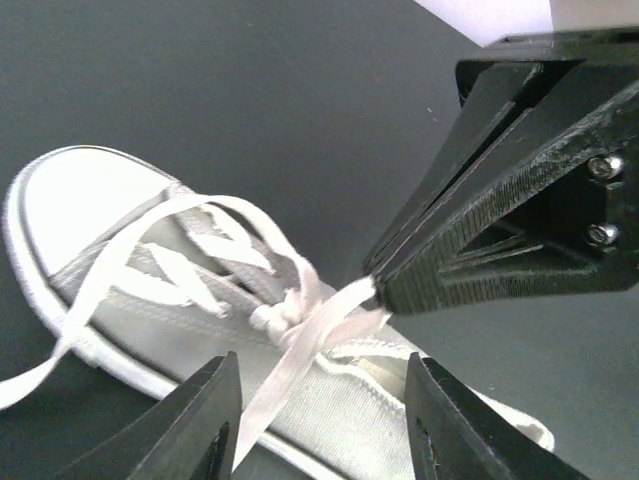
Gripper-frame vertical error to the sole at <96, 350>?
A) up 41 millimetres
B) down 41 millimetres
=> B)
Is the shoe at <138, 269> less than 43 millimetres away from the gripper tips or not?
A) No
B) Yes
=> A)
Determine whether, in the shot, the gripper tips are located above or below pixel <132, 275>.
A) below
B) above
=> A)
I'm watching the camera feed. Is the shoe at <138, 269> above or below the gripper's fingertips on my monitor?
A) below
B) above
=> B)
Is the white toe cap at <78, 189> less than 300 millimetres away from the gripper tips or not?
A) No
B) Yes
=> B)
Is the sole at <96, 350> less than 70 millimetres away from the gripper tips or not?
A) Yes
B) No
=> B)
